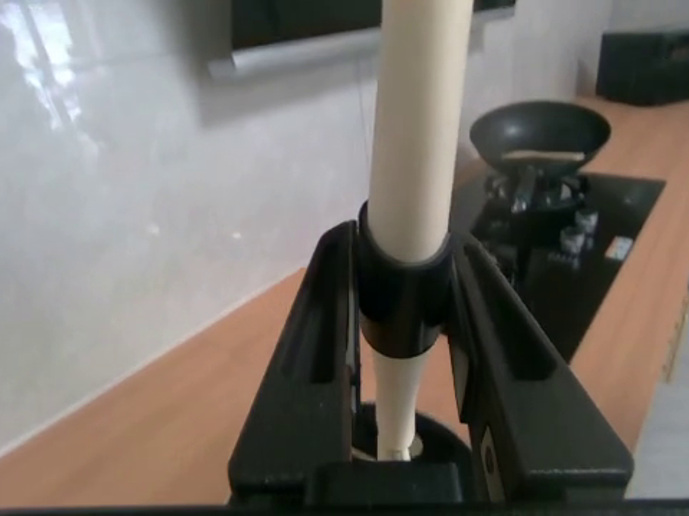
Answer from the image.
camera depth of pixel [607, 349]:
23.9 inches
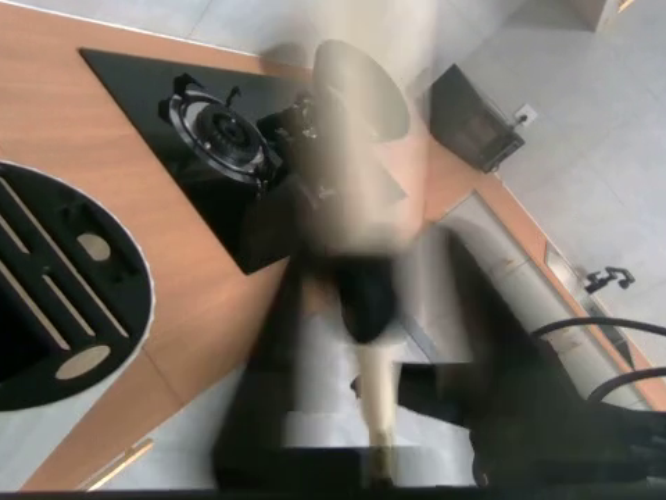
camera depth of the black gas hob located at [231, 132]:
30.9 inches
